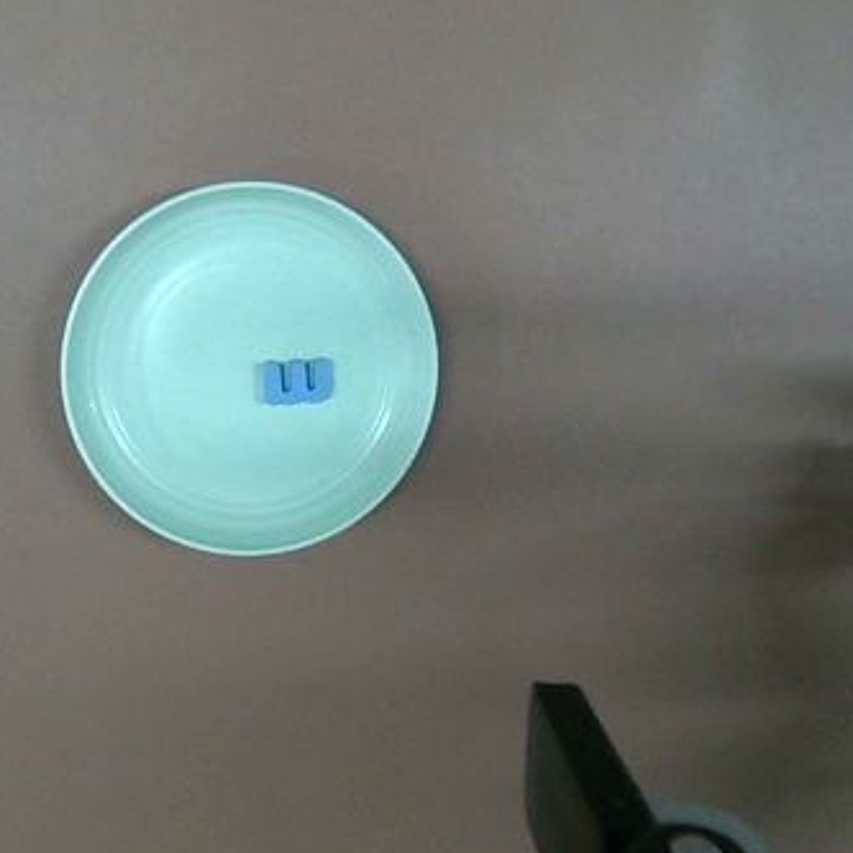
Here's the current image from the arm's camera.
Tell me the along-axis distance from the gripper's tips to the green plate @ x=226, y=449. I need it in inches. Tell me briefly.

The green plate @ x=226, y=449: 15.1 inches.

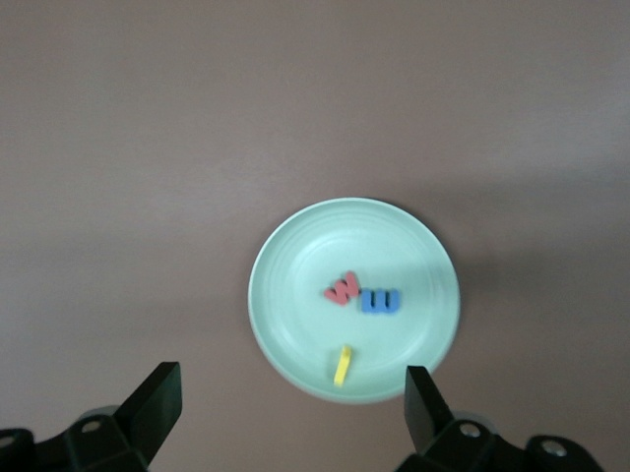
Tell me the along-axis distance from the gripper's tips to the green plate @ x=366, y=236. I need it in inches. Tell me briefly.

The green plate @ x=366, y=236: 8.3 inches.

